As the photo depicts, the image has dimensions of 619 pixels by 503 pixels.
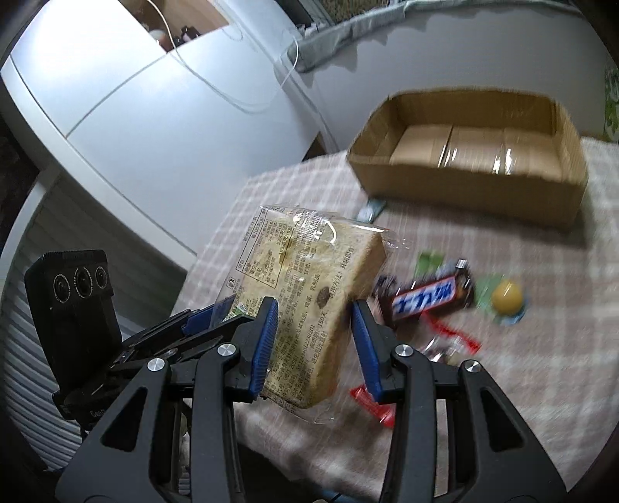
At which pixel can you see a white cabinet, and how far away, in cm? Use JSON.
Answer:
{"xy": [135, 128], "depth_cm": 33.9}

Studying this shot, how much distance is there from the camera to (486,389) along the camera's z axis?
0.161ft

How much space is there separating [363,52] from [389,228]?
1.950 ft

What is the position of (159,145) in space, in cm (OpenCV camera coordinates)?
(-30.8, -20.3, 38.6)

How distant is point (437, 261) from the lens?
0.640 ft

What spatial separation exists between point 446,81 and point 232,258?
71.2 cm

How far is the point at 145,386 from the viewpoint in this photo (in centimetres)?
4.9

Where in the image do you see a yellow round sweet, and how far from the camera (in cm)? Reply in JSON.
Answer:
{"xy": [507, 298], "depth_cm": 12.8}

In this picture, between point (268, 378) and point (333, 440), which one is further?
point (333, 440)

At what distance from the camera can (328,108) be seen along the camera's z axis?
2.376ft

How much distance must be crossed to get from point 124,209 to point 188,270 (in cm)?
18.5

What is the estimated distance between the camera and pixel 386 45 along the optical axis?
1.512ft

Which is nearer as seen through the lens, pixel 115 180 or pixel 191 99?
pixel 115 180

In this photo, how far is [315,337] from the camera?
108mm

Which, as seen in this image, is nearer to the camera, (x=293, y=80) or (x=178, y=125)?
(x=178, y=125)

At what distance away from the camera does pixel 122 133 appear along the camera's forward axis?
0.318 m

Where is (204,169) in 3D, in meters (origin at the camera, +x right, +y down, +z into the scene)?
(-0.235, -0.168, 0.478)

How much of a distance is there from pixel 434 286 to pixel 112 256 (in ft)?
1.906

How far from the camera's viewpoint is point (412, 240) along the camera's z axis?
0.734ft
